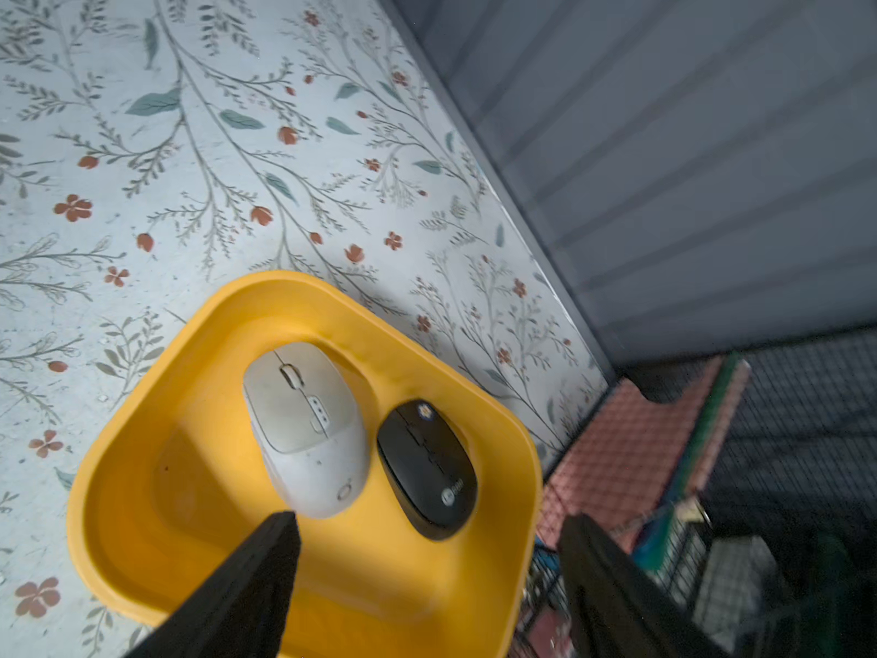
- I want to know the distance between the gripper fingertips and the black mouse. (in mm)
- ~172 mm
